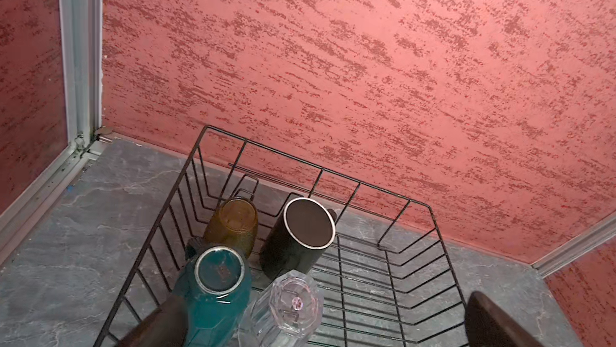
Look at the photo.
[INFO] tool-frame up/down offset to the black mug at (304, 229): 17.5 cm down
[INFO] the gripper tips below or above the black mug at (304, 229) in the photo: below
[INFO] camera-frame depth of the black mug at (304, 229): 38.0 cm
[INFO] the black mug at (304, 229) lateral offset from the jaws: 2.8 cm left
